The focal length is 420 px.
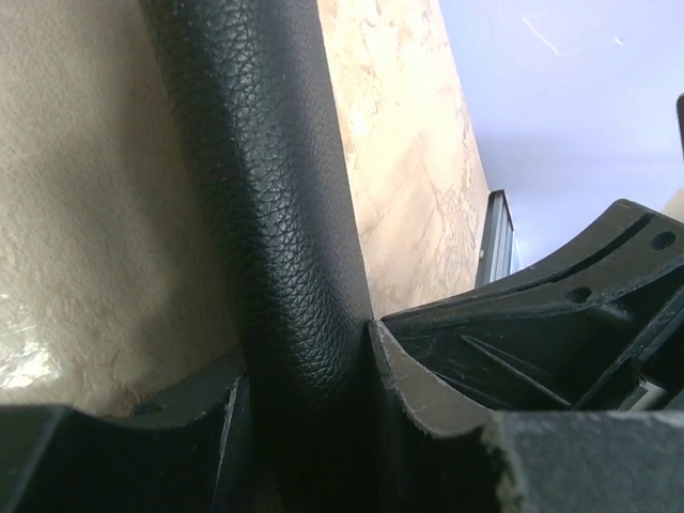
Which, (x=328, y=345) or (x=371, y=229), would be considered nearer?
(x=328, y=345)

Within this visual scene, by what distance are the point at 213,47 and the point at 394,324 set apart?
4.82 inches

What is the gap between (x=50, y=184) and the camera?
0.094 metres

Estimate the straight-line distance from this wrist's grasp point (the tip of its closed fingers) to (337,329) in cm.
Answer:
4.2

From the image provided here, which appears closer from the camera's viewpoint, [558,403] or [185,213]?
[185,213]

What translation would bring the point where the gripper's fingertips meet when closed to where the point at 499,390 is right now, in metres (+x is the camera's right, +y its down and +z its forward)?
(0.069, 0.028, 0.019)

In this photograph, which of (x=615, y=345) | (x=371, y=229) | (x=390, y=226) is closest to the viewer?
(x=615, y=345)

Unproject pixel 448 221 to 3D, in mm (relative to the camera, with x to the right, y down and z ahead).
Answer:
(89, -34, 372)

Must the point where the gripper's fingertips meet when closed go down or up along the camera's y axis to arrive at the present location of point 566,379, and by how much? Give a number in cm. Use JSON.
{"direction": "down", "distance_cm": 2.3}

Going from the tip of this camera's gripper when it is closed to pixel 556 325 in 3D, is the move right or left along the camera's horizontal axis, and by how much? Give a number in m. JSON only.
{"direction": "right", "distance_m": 0.086}

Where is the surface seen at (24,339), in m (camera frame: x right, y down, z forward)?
(-0.067, 0.016, 0.085)

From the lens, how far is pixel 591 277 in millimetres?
156

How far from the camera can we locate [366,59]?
25.9cm

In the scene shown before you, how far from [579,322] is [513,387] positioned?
0.119 ft

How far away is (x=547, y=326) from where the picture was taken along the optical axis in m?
0.157

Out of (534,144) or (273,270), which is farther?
(534,144)

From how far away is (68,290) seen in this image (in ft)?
0.310

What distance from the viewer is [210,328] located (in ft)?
0.421

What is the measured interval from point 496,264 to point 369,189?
12.78 inches

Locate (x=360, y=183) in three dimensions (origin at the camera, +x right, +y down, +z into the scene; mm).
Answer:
(6, -42, 231)

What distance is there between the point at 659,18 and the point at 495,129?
0.200 meters

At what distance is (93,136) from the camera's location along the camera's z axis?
104 mm

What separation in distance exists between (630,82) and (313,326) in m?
0.562

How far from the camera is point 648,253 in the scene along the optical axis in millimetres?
145

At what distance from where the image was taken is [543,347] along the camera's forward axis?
0.161 metres

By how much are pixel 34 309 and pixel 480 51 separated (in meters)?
0.554

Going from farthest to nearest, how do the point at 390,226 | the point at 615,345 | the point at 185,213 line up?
the point at 390,226 > the point at 615,345 > the point at 185,213
